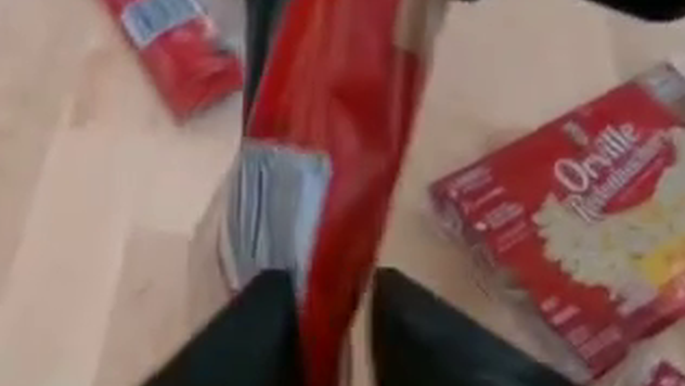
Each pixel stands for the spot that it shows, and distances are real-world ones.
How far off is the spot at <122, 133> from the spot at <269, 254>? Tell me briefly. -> approx 0.244 m
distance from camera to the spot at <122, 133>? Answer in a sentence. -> The depth is 0.324 m.
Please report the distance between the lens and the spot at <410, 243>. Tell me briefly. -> Roughly 0.313 m.
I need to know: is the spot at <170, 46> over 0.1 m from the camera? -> yes
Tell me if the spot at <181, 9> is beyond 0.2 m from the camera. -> yes
